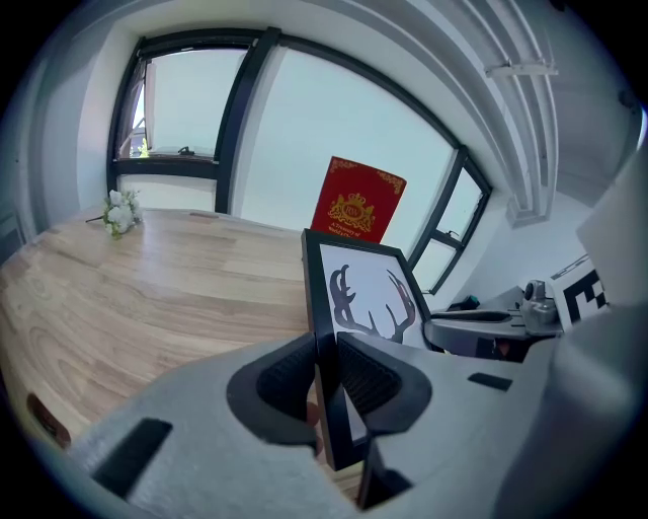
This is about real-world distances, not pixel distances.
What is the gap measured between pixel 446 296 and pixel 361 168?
2311 mm

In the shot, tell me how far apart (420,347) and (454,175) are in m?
1.608

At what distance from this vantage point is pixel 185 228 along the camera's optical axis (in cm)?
36.9

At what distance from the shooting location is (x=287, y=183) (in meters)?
0.878

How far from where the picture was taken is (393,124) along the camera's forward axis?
2.604 feet

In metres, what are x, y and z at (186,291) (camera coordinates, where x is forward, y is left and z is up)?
(0.207, 0.234, -0.058)

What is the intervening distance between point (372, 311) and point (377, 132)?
115.6 centimetres

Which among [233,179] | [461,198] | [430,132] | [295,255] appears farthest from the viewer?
[461,198]

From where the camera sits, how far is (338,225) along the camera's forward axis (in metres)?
0.344

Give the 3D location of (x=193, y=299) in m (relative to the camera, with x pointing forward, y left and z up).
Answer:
(0.200, 0.211, -0.068)

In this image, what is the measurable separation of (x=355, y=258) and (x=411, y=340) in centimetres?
10.5

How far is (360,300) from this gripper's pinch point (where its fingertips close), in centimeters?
4.2

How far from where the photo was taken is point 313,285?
128mm

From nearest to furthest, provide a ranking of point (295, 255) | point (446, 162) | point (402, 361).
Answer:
point (402, 361) < point (295, 255) < point (446, 162)

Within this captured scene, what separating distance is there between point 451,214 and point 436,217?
33.3 cm

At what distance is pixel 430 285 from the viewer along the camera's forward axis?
72.79 inches

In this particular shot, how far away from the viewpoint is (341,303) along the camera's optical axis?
13.1 cm

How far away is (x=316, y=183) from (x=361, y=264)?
90.1 cm

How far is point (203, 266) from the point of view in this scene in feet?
0.889

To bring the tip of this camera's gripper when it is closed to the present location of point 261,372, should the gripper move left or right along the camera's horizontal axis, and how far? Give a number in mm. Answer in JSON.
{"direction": "left", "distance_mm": 36}

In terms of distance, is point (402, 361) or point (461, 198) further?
point (461, 198)

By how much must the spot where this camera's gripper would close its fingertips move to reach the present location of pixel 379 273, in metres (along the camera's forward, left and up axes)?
(0.052, -0.053, 0.036)

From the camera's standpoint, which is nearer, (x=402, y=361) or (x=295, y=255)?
(x=402, y=361)

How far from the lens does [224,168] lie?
657mm

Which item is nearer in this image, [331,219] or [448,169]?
[331,219]

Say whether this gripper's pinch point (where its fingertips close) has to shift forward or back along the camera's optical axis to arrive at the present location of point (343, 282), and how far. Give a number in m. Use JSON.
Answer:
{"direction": "forward", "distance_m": 0.031}

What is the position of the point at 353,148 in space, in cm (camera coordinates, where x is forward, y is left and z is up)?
(84.5, -19.5, 70.2)
